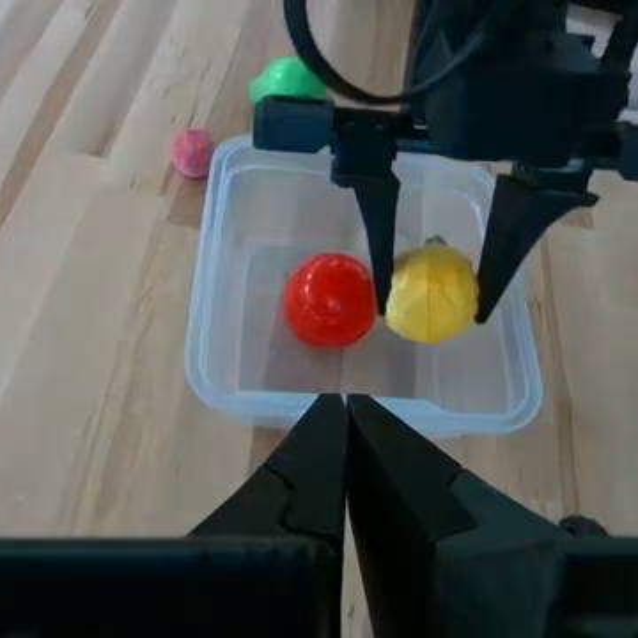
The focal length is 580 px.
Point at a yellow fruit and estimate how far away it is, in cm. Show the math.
Position in the image: (435, 293)
Edges: (422, 342), (445, 244)
Size in pixels = sqrt((445 - 422)^2 + (342 - 244)^2) = 101 px
True size ≈ 5.1 cm
Distance = focal length * true size / size in pixels = 580 * 5.1 / 101 = 29.3 cm
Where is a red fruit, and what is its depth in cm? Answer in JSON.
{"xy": [332, 300], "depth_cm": 33.3}
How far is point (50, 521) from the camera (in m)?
0.283
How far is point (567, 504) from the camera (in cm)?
32.4
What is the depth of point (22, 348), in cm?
32.5
